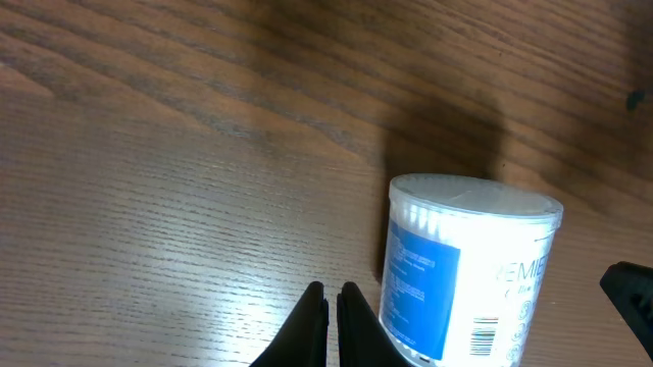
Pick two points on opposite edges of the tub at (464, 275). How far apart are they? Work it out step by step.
Physical span ≈ 7.5 cm
Opposite edges: (385, 266), (541, 278)
Span in pixels = √((541 − 385)² + (278 − 266)²) = 156 px
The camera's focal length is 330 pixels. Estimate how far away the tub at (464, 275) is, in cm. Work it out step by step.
Depth = focal length × physical span / span in pixels = 330 × 7.5 / 156 = 15.9 cm
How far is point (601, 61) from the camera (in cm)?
21.3
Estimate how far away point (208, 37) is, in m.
0.166
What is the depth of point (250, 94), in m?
0.175
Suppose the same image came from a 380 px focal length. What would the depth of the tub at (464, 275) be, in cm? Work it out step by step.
Depth = focal length × physical span / span in pixels = 380 × 7.5 / 156 = 18.3 cm
